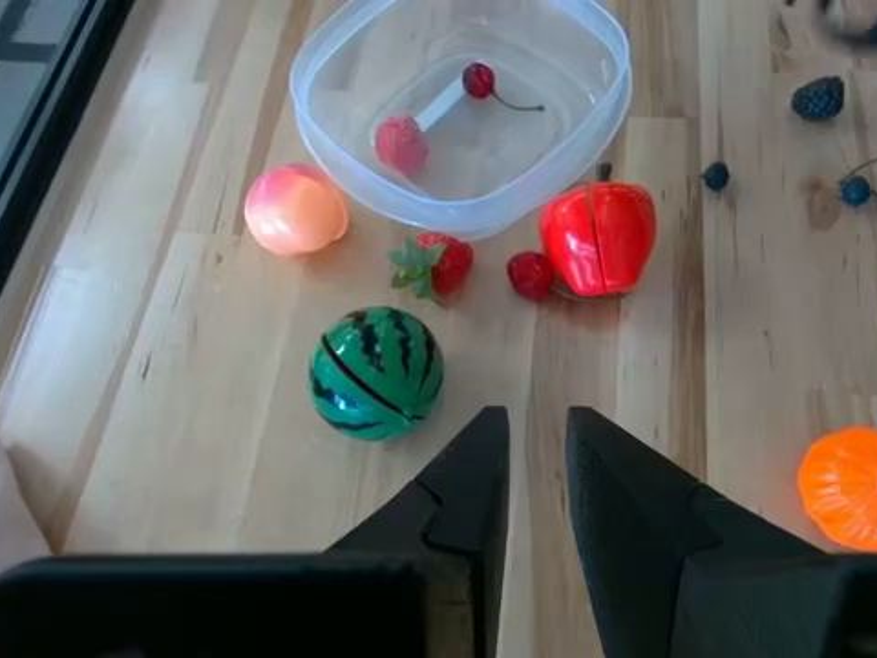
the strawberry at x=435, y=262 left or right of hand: left
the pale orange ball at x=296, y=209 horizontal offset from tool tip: left 115 millimeters
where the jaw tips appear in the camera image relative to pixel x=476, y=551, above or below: above
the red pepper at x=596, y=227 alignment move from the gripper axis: right 38 millimeters, then up 7 millimeters
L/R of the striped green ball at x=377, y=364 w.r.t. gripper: left
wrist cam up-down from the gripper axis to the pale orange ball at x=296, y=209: up 11 millimeters
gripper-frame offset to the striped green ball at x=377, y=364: left 60 millimeters, then down 42 millimeters, then forward 135 millimeters
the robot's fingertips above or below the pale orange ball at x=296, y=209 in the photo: below
